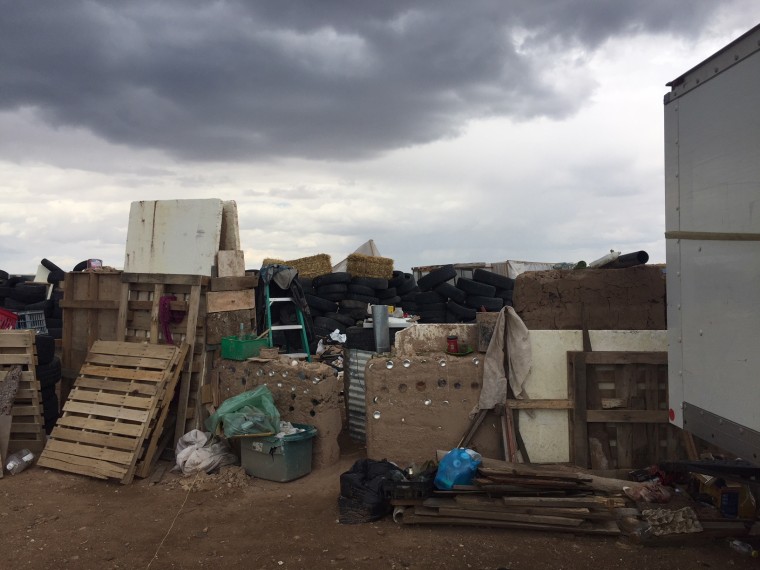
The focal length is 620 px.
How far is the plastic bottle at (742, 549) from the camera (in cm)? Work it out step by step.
Endpoints: (728, 542), (759, 554)
Real span: about 28.2 cm
Apparent span = sqrt((759 - 728)^2 + (554 - 542)^2) = 33 px
Depth = focal length * real span / apparent span = 620 * 28.2 / 33 = 529.8 cm
